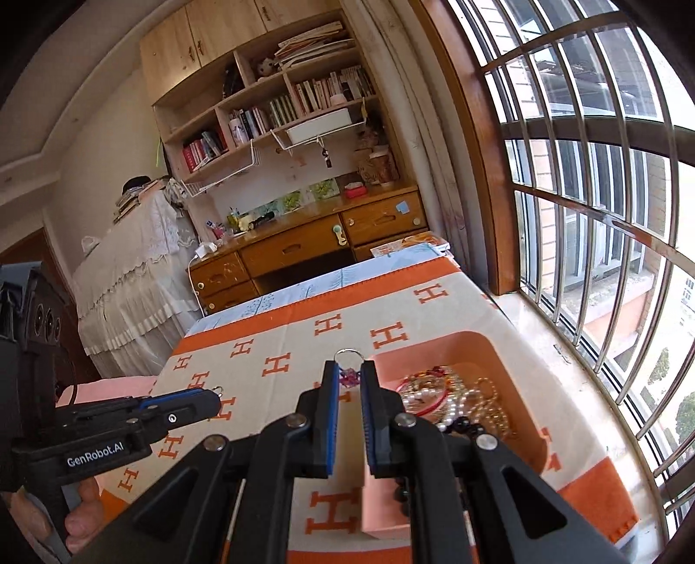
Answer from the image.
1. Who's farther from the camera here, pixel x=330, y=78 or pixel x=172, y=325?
Pixel x=172, y=325 is farther.
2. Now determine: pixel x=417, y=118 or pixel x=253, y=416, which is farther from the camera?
Pixel x=417, y=118 is further away.
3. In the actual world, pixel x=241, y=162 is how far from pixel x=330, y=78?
About 702 mm apart.
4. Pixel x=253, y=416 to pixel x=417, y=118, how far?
Somewhere around 1056 mm.
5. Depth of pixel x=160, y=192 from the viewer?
Pixel x=160, y=192 sits about 1144 mm away.
